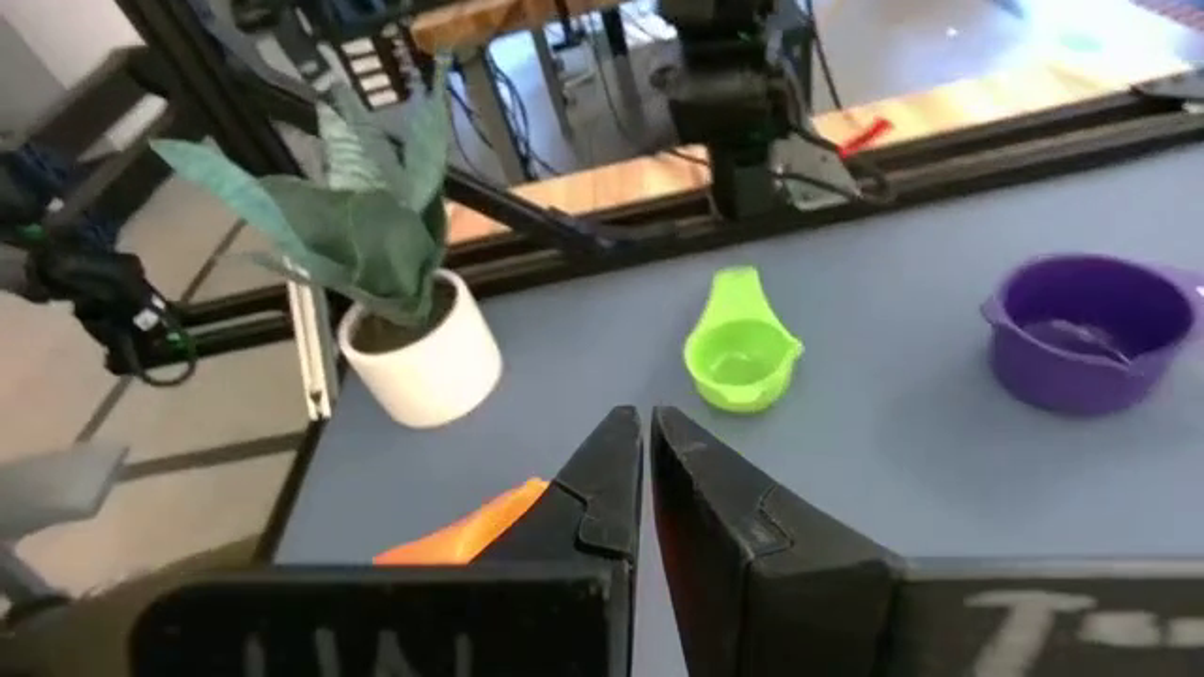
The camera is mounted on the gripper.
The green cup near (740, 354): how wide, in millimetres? Close to 67 millimetres.
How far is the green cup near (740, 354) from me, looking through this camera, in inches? Close to 16.1 inches.
